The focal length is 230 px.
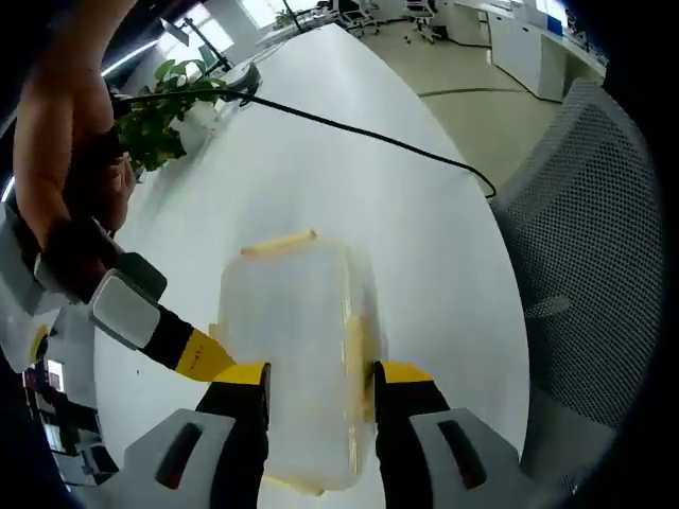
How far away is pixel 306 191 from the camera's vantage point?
27.5cm

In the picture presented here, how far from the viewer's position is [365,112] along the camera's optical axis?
30.1 centimetres

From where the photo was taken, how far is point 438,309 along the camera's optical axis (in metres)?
0.171

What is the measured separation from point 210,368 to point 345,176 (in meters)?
0.242

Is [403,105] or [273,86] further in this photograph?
[273,86]

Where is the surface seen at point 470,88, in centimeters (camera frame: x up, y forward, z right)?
(152.0, 129.6, 123.8)

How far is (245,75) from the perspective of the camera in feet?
1.698

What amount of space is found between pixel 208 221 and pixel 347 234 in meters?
0.254

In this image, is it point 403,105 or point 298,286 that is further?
point 403,105

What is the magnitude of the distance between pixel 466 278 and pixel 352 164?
0.187 m

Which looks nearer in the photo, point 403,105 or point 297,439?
point 297,439

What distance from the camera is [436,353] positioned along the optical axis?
158mm

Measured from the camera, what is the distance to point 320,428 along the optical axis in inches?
6.39

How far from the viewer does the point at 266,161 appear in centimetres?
33.7

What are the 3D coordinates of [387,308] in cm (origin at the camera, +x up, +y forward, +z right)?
(-4.4, 18.8, 4.7)

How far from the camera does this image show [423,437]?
1.82 inches

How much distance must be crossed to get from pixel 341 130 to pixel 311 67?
1.380 ft

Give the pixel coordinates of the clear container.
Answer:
[302,350]
